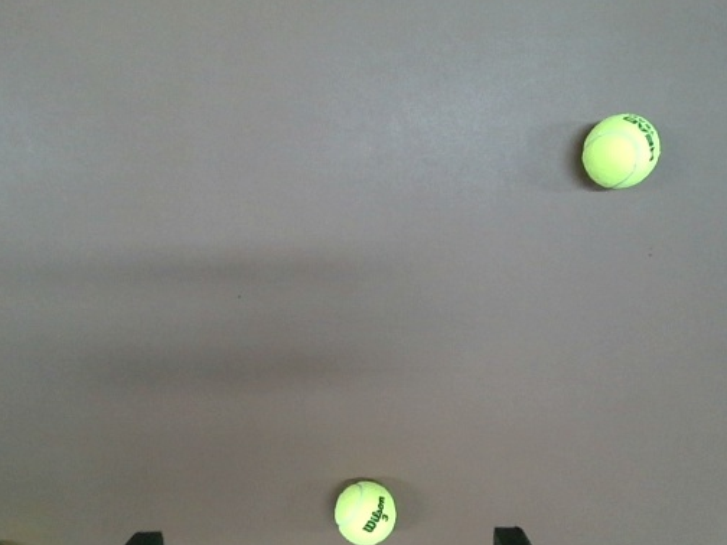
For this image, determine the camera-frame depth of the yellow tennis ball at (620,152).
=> 50.1 cm
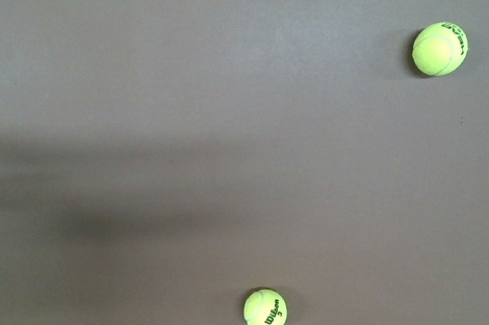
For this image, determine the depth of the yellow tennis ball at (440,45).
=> 50.9 cm
